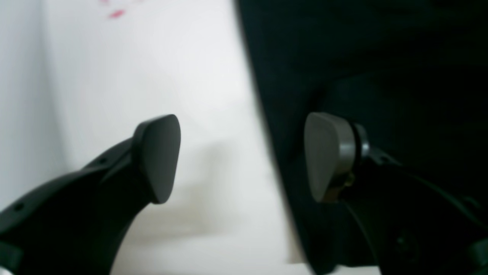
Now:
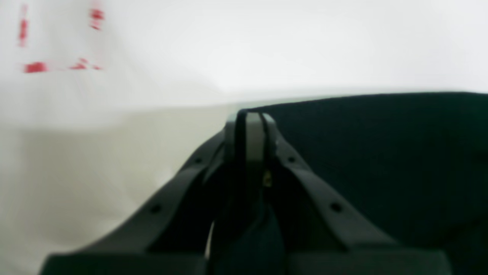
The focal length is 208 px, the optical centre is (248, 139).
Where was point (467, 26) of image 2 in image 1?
out of view
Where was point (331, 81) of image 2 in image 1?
out of view
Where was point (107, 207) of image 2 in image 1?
[170, 77]
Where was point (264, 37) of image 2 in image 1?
out of view
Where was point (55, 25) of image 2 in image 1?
out of view
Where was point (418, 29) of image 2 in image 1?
out of view
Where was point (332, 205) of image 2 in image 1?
on the gripper
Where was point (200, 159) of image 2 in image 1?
on the gripper
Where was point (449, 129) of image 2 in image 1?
out of view
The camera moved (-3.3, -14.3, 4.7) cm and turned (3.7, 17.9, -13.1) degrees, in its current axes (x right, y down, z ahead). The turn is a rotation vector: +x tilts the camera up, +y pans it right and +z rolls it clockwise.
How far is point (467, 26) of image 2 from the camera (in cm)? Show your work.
Same point in image 1: out of view, so can't triangulate
Depth by eye: about 13.2 cm
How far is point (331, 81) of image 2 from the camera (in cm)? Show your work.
Same point in image 1: out of view, so can't triangulate
Depth by eye: about 14.3 cm
